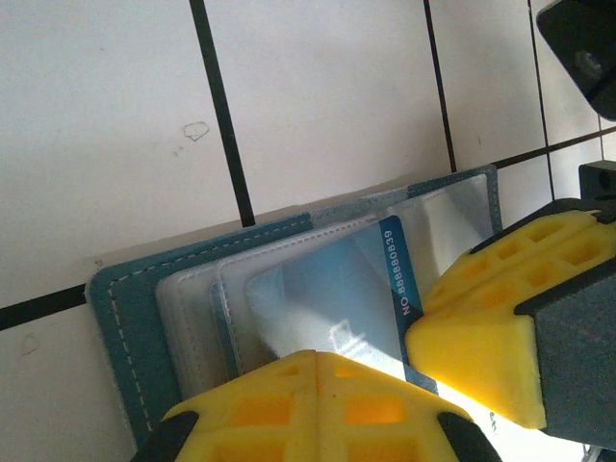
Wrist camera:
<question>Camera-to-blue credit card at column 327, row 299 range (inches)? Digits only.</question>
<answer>4</answer>
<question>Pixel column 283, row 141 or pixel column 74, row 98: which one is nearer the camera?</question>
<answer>pixel column 74, row 98</answer>
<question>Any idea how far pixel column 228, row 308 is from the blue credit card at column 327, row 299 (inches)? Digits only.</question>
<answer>1</answer>
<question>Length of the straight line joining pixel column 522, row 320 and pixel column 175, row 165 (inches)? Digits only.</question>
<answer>4</answer>
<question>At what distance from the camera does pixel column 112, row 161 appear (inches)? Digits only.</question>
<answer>3</answer>
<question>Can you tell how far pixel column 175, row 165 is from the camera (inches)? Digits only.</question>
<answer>4</answer>
